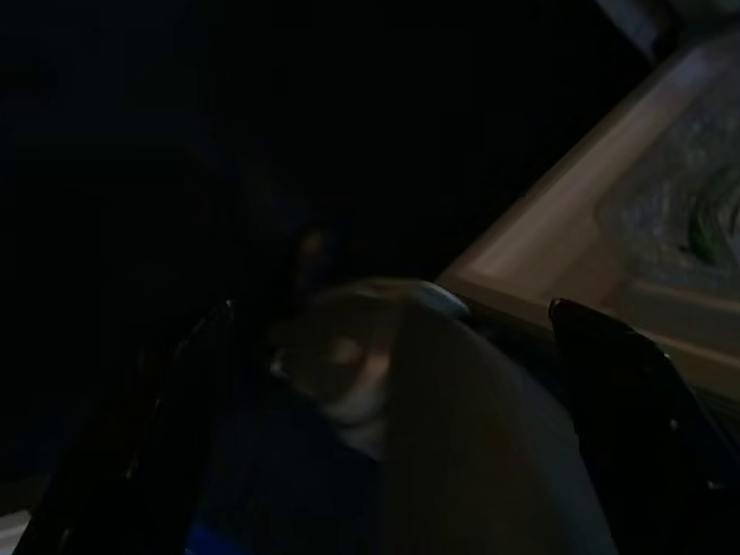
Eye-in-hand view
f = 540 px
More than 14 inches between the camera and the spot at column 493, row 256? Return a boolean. true
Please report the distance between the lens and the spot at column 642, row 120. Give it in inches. 23.8
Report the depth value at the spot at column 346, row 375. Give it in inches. 13.2
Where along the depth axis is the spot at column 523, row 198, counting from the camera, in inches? 26.9
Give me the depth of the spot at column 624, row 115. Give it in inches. 25.0
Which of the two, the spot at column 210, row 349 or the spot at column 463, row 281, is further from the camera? spot at column 463, row 281
